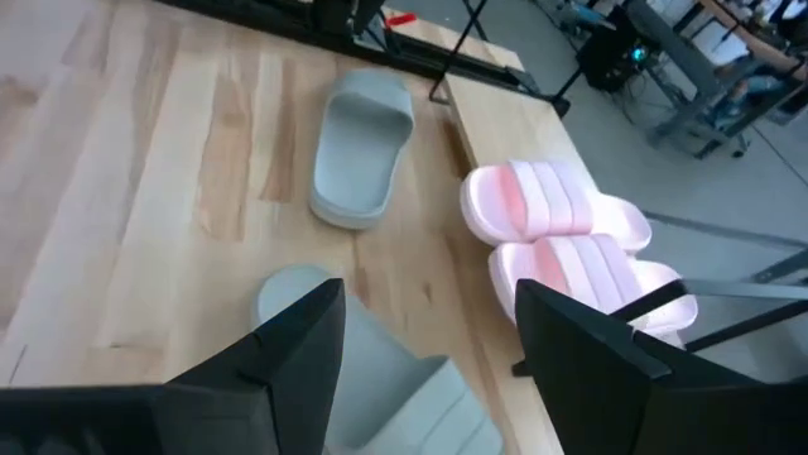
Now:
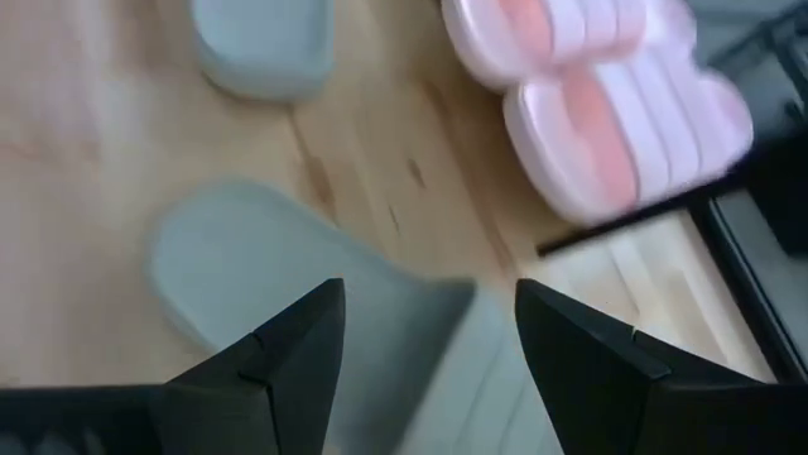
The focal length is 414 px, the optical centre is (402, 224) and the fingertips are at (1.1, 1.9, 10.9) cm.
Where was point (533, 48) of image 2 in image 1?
[516, 223]
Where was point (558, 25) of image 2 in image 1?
[533, 212]
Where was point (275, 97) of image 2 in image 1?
[347, 227]
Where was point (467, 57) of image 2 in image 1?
[471, 221]
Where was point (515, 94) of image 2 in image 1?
[497, 249]
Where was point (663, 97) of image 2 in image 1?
[599, 267]
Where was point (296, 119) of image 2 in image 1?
[356, 242]
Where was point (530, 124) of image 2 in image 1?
[503, 269]
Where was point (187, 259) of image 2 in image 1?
[276, 301]
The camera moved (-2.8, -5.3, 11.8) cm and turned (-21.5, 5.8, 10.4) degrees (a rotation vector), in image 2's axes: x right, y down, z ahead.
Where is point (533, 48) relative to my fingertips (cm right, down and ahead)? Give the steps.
Match in image 1: (516, 223)
Lens distortion: small
Without the rotation = (516, 223) rotated by (21.5, -5.8, -10.4) degrees = (462, 44)
Shift in x = 462 - 533 = -71 px
Pixels from centre = 462 - 402 = 60 px
Depth = (focal length · move right - pixels from centre · move ahead) / shift = (414 · (-2.8) - 60 · 11.8) / (-71) = (-1159.2 - 708) / (-71) = -1867.2 / (-71) = 26.3 cm
Right of the camera = (x - centre x) · depth / focal length = (533 - 402) · 26.3 / 414 = 8.3 cm
Down from the camera = (y - centre y) · depth / focal length = (48 - 224) · 26.3 / 414 = -11.2 cm
Offset = (right, down, depth) - fingertips = (8.3, -11.2, 26.3) - (1.1, 1.9, 10.9) = (7.2, -13.1, 15.4) cm
Would the fingertips close on that exact spot? no
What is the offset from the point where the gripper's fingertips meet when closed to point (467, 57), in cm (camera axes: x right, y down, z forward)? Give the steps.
Match in image 1: (471, 221)
Lens distortion: small
Without the rotation = (471, 221) rotated by (21.5, -5.8, -10.4) degrees = (415, 49)
Shift in x = 415 - 467 = -52 px
Pixels from centre = 415 - 402 = 13 px
Depth = (focal length · move right - pixels from centre · move ahead) / shift = (414 · (-2.8) - 13 · 11.8) / (-52) = (-1159.2 - 153.4) / (-52) = -1312.6 / (-52) = 25.2 cm
Right of the camera = (x - centre x) · depth / focal length = (467 - 402) · 25.2 / 414 = 4.0 cm
Down from the camera = (y - centre y) · depth / focal length = (57 - 224) · 25.2 / 414 = -10.2 cm
Offset = (right, down, depth) - fingertips = (4.0, -10.2, 25.2) - (1.1, 1.9, 10.9) = (2.9, -12.1, 14.3) cm
Would the fingertips close on that exact spot? no
